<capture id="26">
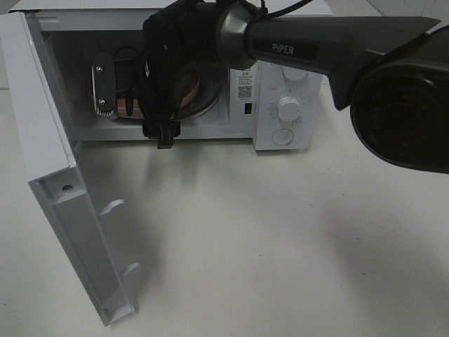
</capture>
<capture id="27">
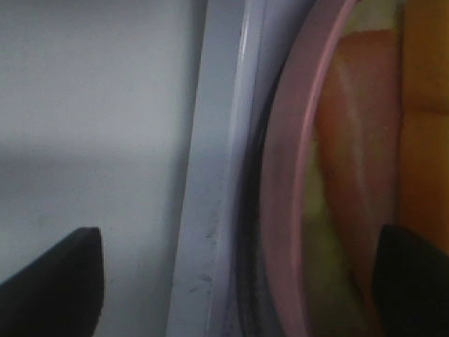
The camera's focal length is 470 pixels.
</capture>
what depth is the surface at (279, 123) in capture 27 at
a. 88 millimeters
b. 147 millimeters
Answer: b. 147 millimeters
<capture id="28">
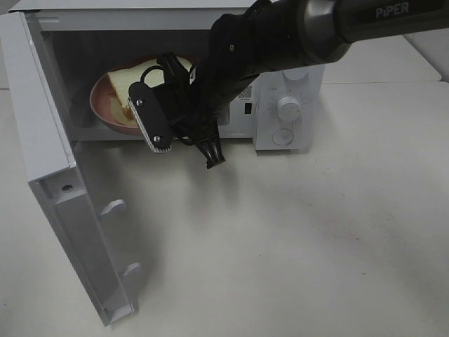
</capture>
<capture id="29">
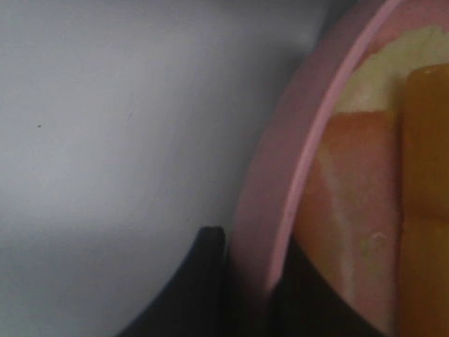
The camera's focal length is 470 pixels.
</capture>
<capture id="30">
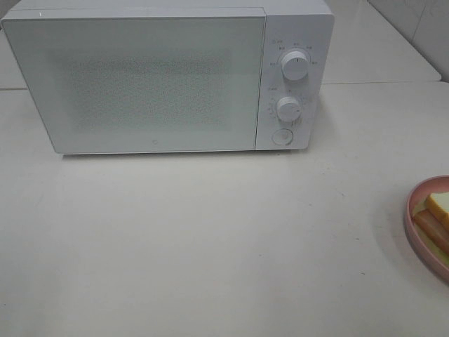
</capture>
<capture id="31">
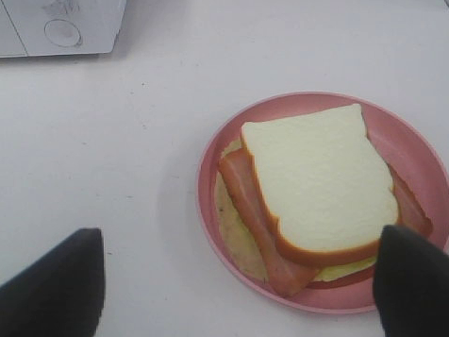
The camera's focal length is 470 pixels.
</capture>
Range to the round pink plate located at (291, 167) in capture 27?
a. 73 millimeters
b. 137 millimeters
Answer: b. 137 millimeters
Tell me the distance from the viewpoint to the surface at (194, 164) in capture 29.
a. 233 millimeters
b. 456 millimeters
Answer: a. 233 millimeters
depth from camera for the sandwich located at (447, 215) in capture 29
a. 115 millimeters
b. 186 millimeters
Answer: a. 115 millimeters
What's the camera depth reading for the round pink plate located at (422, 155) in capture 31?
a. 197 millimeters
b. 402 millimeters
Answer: b. 402 millimeters
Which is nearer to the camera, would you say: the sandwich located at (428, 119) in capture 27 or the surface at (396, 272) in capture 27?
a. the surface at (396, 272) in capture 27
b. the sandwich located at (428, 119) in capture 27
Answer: a. the surface at (396, 272) in capture 27
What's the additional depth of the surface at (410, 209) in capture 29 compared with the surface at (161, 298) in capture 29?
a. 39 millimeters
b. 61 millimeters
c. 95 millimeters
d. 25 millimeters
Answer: a. 39 millimeters
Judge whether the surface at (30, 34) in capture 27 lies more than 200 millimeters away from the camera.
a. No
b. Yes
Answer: a. No
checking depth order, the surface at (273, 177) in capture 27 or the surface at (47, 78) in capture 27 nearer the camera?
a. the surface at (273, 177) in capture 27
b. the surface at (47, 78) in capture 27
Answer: a. the surface at (273, 177) in capture 27
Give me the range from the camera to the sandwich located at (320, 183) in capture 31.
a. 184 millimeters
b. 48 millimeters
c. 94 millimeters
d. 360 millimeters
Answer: d. 360 millimeters
